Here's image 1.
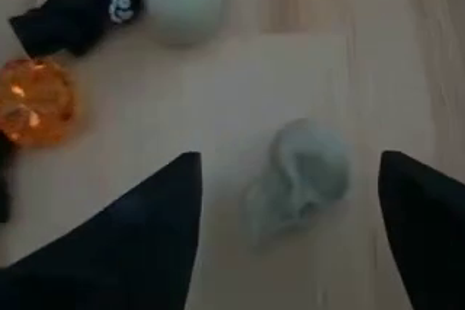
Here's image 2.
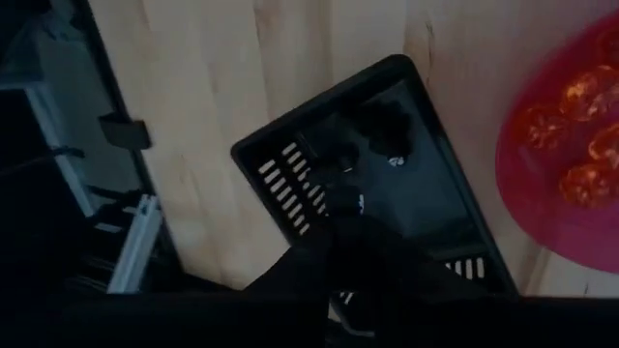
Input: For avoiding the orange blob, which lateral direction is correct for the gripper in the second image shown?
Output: Left.
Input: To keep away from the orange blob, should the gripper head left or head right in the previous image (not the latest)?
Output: Right.
